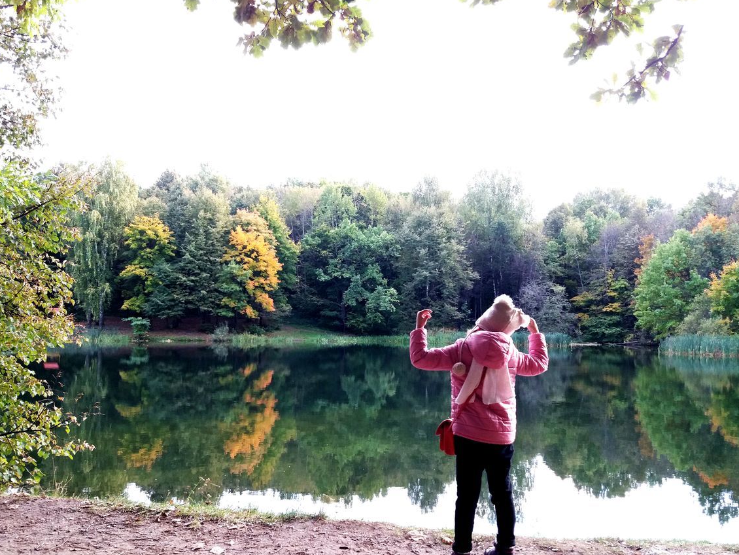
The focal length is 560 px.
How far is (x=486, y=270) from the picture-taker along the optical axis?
37148mm

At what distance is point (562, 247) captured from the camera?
1520 inches

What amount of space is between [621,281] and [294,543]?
1376 inches

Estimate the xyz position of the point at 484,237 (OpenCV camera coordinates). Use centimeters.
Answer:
(748, -260, 3646)

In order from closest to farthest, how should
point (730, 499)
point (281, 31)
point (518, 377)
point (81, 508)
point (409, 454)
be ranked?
point (281, 31) → point (81, 508) → point (730, 499) → point (409, 454) → point (518, 377)

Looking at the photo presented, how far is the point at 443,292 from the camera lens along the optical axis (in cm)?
3443

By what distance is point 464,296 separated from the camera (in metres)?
36.7

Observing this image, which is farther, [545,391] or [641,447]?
[545,391]

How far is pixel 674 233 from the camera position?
32.0 m

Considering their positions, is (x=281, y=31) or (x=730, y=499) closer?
(x=281, y=31)

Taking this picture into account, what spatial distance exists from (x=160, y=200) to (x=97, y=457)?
1195 inches

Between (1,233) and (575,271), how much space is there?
37606 millimetres

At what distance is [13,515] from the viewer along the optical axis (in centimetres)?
380

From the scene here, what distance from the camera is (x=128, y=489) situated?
619 cm

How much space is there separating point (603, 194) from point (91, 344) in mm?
40909

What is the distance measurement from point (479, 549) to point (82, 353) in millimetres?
23189

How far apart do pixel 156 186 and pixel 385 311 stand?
19.2 metres

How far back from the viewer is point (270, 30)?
326 centimetres

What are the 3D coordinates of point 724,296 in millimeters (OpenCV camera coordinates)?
(16560, 904, 26167)

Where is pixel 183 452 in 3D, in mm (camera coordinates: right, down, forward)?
(-2661, 2502, 7980)

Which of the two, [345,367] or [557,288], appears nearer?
[345,367]

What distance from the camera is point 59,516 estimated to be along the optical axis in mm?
3772

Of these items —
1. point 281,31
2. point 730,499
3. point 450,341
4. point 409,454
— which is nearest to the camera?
point 281,31
